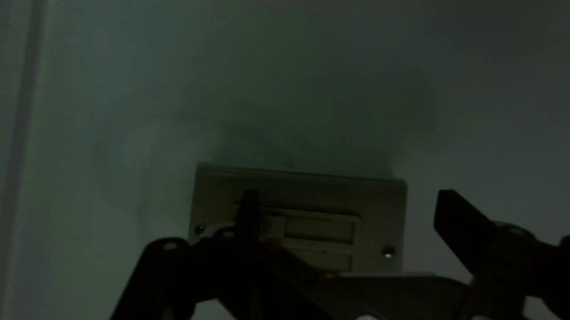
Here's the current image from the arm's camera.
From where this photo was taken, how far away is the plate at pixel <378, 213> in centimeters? I'd estimate 17.0cm.
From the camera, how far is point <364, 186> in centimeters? Around 17.1cm.
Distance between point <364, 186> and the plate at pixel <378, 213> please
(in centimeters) About 1.5cm, straight-line.
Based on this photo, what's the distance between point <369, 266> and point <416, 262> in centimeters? Approximately 5.1cm.
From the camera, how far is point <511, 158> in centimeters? 20.1cm, roughly.
